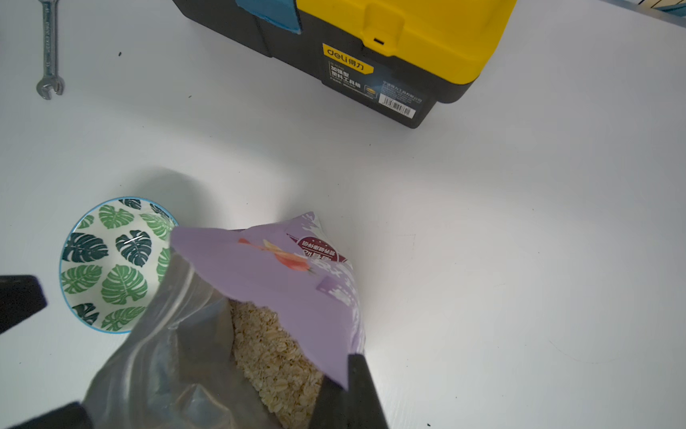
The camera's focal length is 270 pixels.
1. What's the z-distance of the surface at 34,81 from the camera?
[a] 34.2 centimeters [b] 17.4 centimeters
a
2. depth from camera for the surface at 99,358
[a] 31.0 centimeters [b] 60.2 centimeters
a
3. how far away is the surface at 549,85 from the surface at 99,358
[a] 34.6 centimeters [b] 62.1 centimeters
b
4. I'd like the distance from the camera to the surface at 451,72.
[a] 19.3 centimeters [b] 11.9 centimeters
a
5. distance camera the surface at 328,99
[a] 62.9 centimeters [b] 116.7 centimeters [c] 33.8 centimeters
c
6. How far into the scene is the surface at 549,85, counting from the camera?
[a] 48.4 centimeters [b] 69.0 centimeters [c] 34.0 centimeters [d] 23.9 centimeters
c
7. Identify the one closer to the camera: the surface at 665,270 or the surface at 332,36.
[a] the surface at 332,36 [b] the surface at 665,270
a
